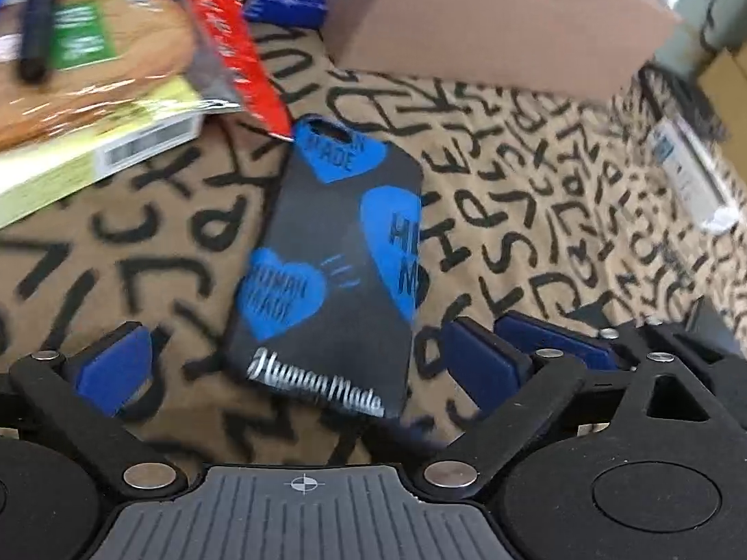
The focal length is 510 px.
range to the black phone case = 7 inches.
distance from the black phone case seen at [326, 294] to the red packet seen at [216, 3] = 6 inches.
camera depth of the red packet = 9 inches.
